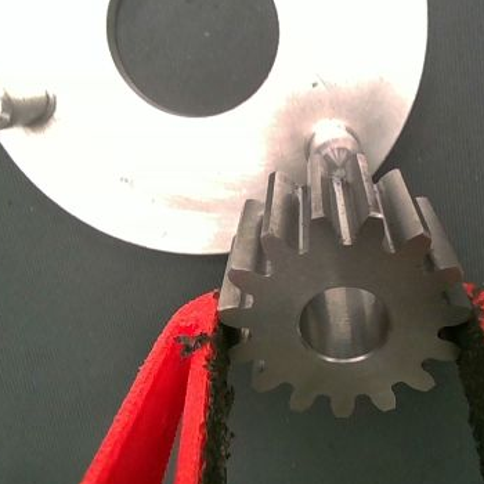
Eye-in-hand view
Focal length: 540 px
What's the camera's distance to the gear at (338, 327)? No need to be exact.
9 cm

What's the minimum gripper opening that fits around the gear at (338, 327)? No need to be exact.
4 cm

